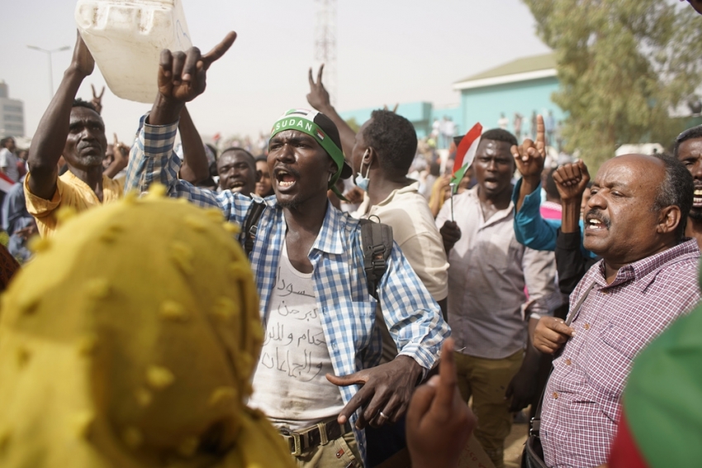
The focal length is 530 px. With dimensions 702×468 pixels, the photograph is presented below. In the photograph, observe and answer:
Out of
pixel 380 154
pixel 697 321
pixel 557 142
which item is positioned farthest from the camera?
pixel 557 142

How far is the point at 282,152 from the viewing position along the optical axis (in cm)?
254

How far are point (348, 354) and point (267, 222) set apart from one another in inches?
28.4

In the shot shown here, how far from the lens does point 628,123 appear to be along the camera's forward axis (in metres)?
20.0

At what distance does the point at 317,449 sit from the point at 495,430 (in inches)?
85.8

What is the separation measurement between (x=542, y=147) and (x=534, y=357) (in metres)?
1.37

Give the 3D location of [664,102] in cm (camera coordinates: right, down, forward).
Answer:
(1163, -489, 1950)

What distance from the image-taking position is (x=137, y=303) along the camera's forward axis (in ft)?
2.36

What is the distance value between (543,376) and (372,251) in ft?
5.95

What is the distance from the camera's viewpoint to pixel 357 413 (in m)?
2.19

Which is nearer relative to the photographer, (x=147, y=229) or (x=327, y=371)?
(x=147, y=229)

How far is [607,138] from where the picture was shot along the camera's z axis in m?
20.3

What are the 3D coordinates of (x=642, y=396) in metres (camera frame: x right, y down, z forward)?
(0.47, 0.26, 0.85)

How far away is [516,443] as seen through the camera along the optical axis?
197 inches

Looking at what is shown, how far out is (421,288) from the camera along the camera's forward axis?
2.32 meters

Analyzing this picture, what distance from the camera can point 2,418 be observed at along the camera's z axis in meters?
0.68

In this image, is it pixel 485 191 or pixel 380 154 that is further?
pixel 485 191

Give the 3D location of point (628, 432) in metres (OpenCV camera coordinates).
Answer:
(0.46, 0.33, 0.87)

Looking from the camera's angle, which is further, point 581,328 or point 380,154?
point 380,154

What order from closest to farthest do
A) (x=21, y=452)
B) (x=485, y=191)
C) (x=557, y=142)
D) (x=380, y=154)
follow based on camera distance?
(x=21, y=452), (x=380, y=154), (x=485, y=191), (x=557, y=142)

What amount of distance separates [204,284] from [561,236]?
262 cm

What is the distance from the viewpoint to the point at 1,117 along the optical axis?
24141mm

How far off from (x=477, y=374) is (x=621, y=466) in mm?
3116
